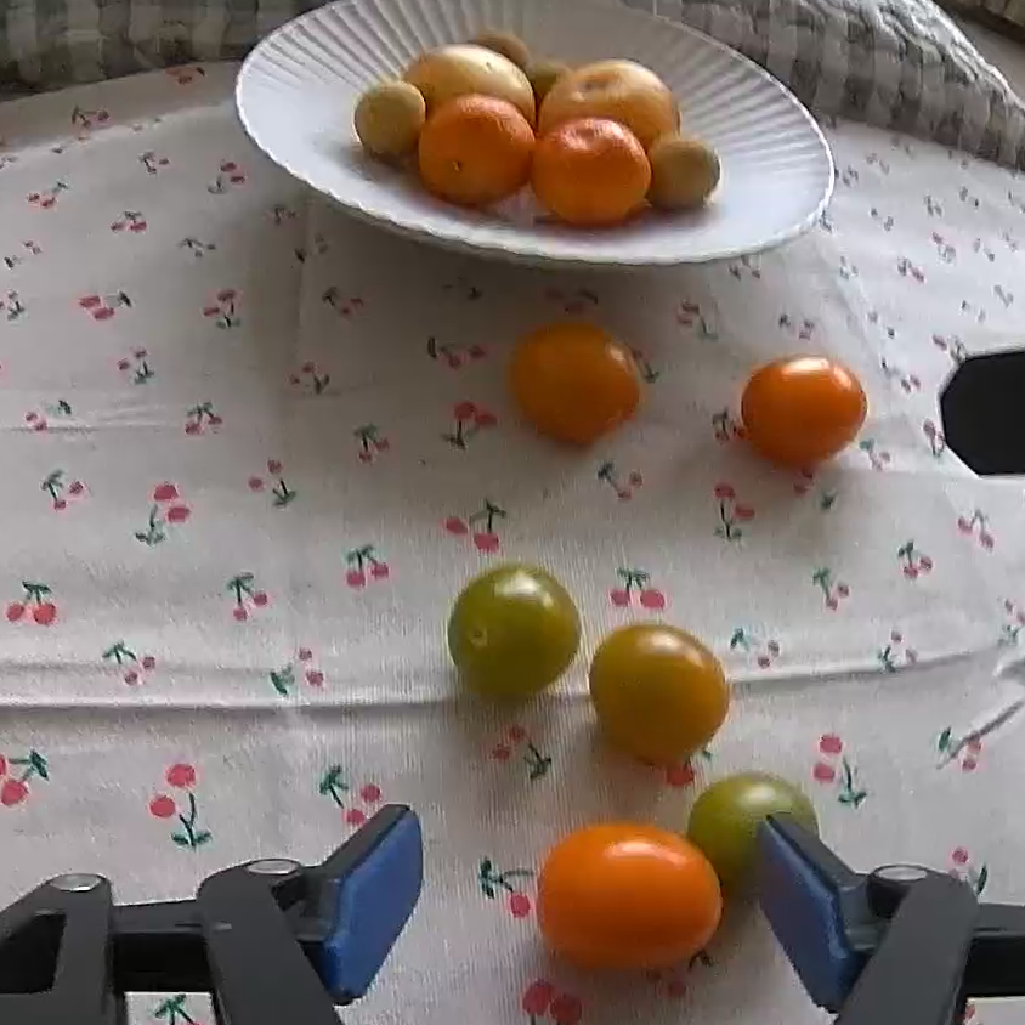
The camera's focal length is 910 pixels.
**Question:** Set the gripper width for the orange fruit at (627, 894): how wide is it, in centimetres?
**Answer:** 3.6 centimetres

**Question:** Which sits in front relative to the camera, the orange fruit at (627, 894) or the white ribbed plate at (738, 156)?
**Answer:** The orange fruit

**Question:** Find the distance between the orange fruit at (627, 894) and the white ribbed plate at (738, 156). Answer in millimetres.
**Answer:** 271 millimetres

